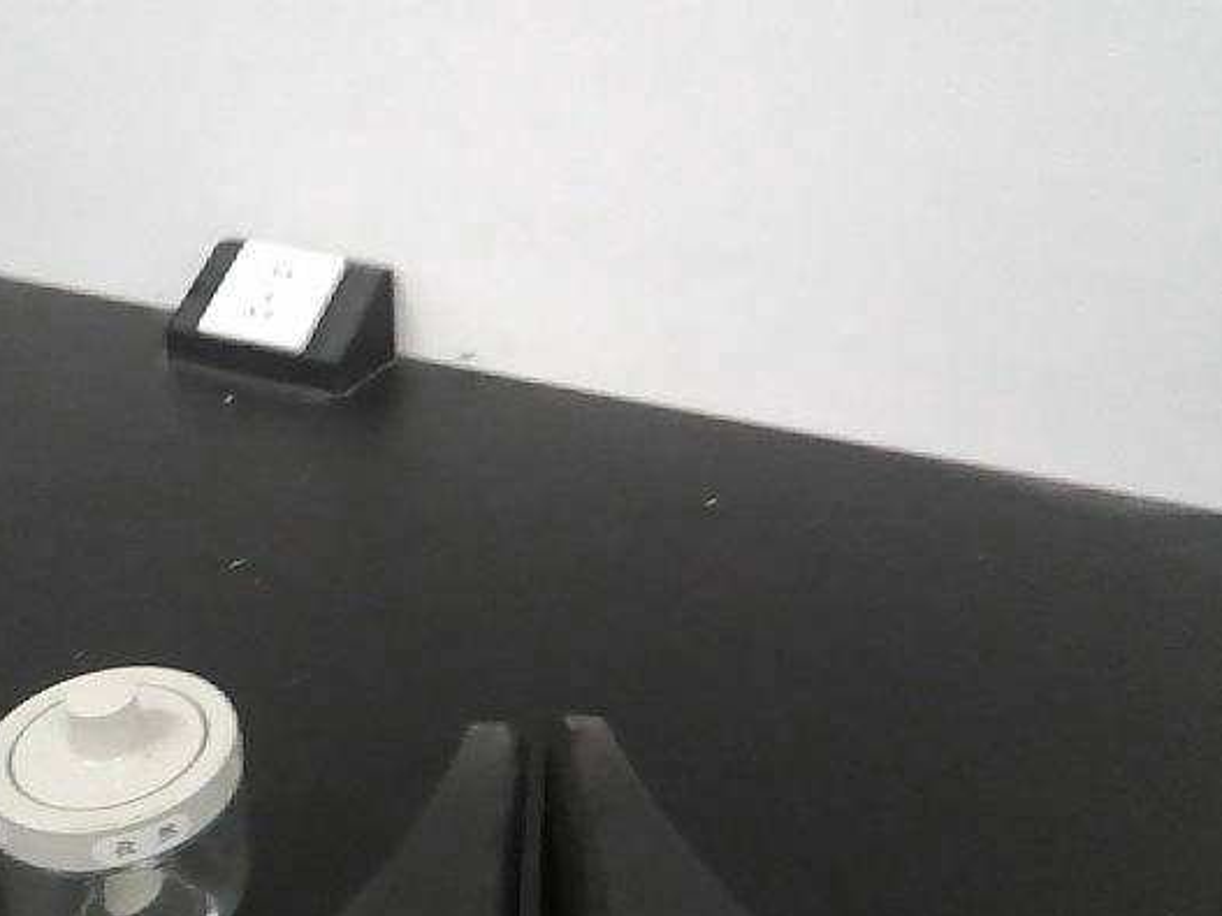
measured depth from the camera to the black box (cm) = 82.1
